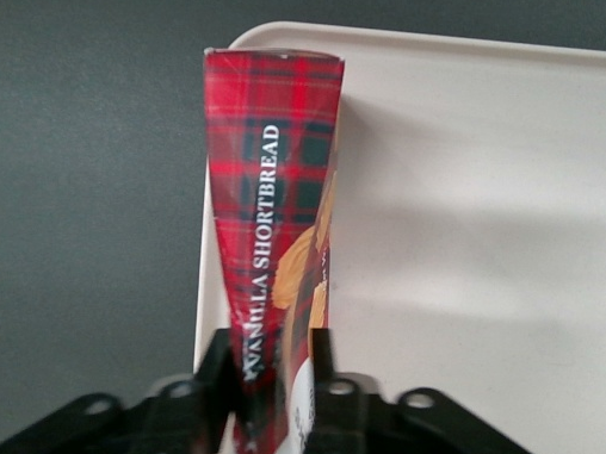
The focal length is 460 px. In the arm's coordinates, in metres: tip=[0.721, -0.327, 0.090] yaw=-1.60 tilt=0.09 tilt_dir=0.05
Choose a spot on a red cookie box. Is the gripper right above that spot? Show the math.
Red cookie box: pixel (274, 231)
Spot straight below the gripper: (268, 349)
Gap right in the picture ≈ 0.005 m
Gap up in the picture ≈ 0.046 m
Picture right, in the arm's axes = (cos(yaw), sin(yaw)) = (cos(-1.60), sin(-1.60)) = (-0.029, -1.000)
Picture up, in the arm's axes = (-sin(yaw), cos(yaw)) = (1.000, -0.029)
Move = gap right × picture right + gap up × picture up = 0.005 × (-0.029, -1.000) + 0.046 × (1.000, -0.029) = (0.046, -0.006) m
Goal = tip + move = (0.721, -0.327) + (0.046, -0.006) = (0.767, -0.333) m
Length of the move = √(0.046² + (-0.006)²) = 0.046 m
Lined up (within 0.02 m)? 0.046 ≥ 0.02, so no
